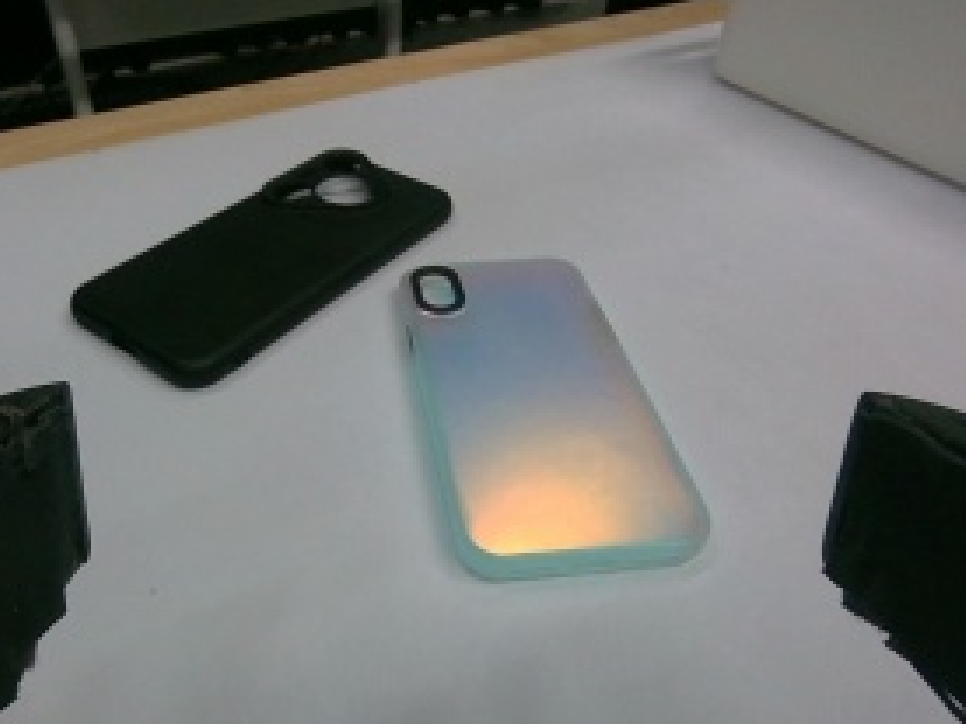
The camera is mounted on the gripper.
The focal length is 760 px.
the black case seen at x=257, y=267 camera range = 307 mm
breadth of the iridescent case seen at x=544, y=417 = 79 mm
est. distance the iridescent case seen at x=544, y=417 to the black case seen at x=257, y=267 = 132 mm
